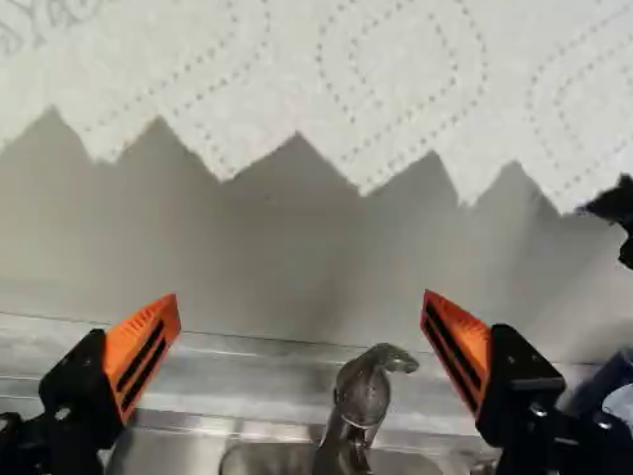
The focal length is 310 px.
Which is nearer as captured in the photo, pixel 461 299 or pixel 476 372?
pixel 476 372

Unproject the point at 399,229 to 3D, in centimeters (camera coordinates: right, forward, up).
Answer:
(8.1, 30.7, 0.8)

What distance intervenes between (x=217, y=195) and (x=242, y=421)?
303mm

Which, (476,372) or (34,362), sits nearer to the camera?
(476,372)

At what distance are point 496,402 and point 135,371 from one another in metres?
0.147

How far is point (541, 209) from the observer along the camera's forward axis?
0.980 ft

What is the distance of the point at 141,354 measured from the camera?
0.138 meters

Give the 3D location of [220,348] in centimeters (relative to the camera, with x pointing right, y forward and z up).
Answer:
(-12.0, 38.2, -13.8)

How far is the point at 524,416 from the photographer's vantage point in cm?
10.9

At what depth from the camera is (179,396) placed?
1.339 ft

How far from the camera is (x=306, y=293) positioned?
35.4 cm

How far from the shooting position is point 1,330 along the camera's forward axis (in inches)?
13.89

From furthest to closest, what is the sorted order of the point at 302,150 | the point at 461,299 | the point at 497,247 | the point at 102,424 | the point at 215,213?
the point at 461,299, the point at 497,247, the point at 215,213, the point at 302,150, the point at 102,424

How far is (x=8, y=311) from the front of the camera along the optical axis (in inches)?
14.23

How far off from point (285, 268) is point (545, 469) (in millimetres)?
261

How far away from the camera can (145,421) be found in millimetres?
380

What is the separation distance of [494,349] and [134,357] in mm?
149

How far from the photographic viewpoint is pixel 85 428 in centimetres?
9.8

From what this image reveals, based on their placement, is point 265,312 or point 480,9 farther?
point 265,312

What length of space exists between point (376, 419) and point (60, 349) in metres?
0.374

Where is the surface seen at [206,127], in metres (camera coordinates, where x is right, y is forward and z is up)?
(-0.019, 0.052, 0.019)

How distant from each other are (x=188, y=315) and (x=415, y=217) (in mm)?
283

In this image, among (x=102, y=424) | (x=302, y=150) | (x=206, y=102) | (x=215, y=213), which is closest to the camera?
(x=206, y=102)
